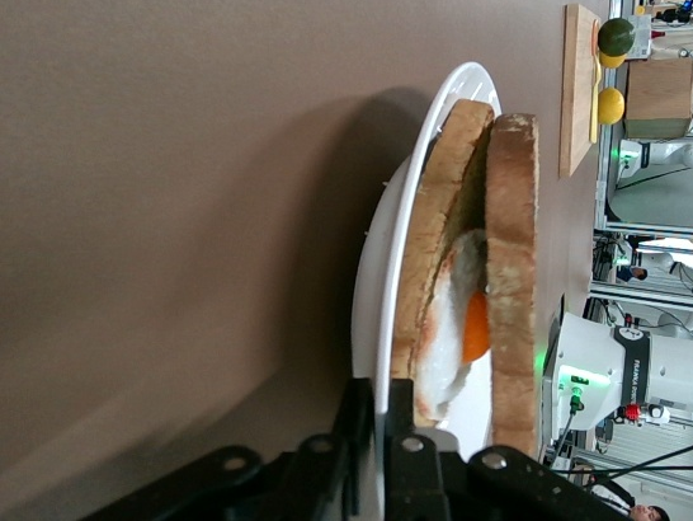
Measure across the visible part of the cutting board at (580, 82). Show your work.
Real size ≈ 24.2 cm
Edges: (577, 166), (583, 6)
Size in pixels = √((583 - 577)² + (166 - 6)²) = 160 px
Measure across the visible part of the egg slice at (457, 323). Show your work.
Real size ≈ 7.6 cm
Edges: (440, 419), (474, 230)
Size in pixels = √((474 - 440)² + (419 - 230)²) = 192 px
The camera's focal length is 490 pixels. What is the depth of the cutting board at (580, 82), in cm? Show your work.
Depth = focal length · real size / size in pixels = 490 · 24.2 / 160 = 74.1 cm
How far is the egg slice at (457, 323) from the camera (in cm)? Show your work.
Depth = focal length · real size / size in pixels = 490 · 7.6 / 192 = 19.4 cm
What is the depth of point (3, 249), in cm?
9.2
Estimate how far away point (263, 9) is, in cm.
14.8
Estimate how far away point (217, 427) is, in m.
0.146
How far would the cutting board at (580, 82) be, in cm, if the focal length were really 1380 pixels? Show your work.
Depth = focal length · real size / size in pixels = 1380 · 24.2 / 160 = 208.7 cm
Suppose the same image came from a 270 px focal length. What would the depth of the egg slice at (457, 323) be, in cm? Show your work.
Depth = focal length · real size / size in pixels = 270 · 7.6 / 192 = 10.7 cm
